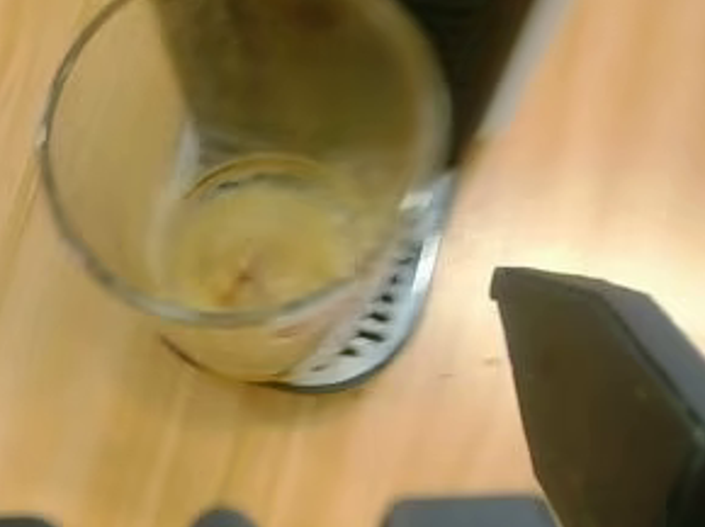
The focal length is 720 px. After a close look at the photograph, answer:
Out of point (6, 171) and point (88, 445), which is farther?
point (6, 171)

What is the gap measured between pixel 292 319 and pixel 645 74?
18.4cm

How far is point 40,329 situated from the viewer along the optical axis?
0.749 feet

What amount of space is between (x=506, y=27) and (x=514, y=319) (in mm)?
69

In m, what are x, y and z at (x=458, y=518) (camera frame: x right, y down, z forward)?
(0.008, 0.019, 0.055)

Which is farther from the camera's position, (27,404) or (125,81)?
(27,404)

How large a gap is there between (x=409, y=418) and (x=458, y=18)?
0.12 meters

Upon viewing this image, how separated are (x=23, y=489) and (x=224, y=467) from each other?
66mm

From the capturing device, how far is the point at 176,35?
14.7 cm

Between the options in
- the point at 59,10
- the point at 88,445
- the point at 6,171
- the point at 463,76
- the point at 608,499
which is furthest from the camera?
the point at 59,10

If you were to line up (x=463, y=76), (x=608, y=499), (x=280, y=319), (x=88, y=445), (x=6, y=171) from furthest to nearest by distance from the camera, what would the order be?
(x=6, y=171), (x=88, y=445), (x=463, y=76), (x=280, y=319), (x=608, y=499)

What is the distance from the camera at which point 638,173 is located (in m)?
0.25

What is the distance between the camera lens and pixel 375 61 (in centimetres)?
14.3

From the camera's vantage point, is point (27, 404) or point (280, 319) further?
point (27, 404)

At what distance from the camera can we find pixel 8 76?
0.26 meters

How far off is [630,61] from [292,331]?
0.585ft

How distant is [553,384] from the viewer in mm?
111

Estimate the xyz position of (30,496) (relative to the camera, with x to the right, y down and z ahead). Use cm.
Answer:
(-10.2, 7.4, 21.1)

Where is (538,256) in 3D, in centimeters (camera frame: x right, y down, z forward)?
(5.7, -0.1, 24.4)

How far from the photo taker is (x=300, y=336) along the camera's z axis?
14.7cm

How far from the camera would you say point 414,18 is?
16.2 cm

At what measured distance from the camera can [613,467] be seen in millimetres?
94
